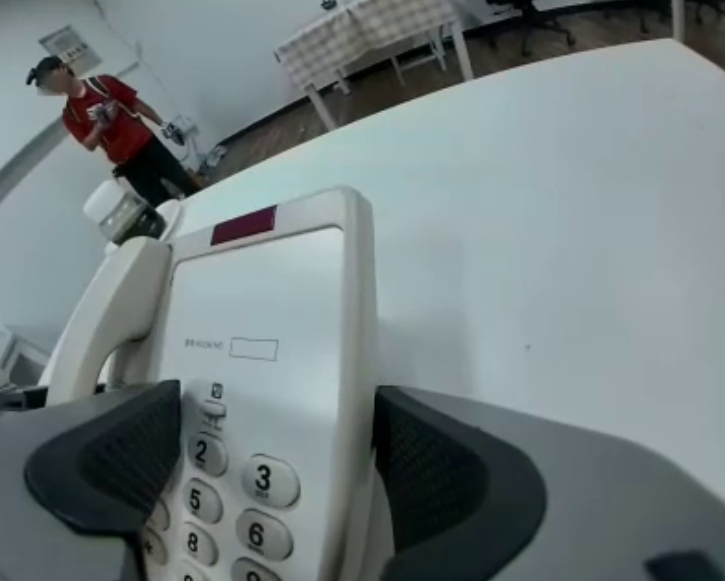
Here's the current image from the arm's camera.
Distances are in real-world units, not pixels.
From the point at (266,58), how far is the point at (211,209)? 2784 millimetres
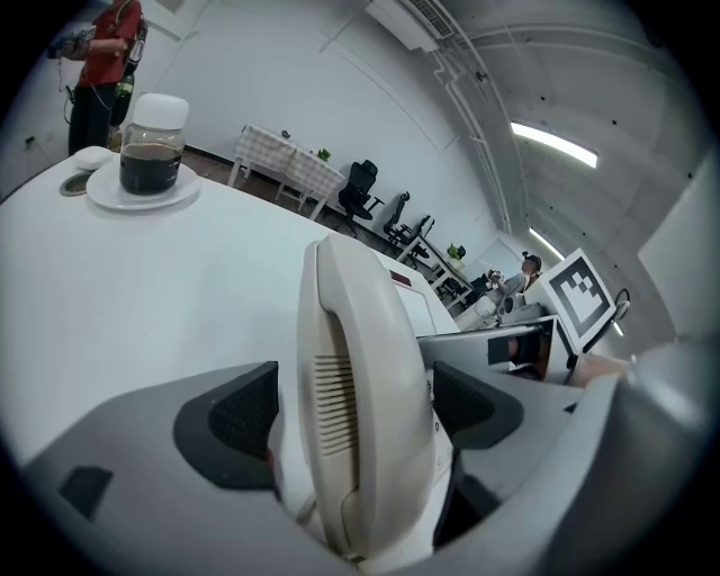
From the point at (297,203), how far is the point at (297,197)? 158 millimetres
